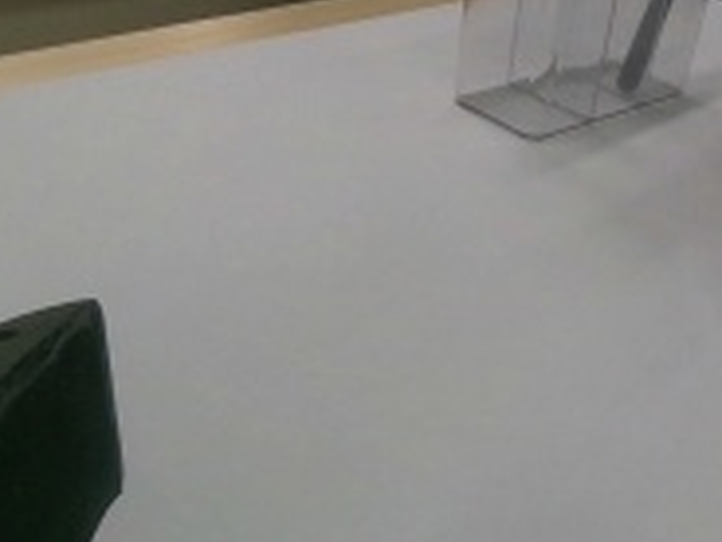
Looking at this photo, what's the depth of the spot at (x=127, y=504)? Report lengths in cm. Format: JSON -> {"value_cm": 21.1}
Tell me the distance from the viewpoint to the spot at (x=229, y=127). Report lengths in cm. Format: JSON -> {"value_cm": 38.9}
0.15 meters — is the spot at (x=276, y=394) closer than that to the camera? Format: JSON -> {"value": false}
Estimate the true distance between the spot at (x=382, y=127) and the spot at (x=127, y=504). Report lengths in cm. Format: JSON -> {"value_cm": 23.4}
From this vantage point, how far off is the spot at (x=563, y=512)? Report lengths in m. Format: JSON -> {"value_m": 0.213}
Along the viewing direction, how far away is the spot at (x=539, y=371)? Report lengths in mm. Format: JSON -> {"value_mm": 258}
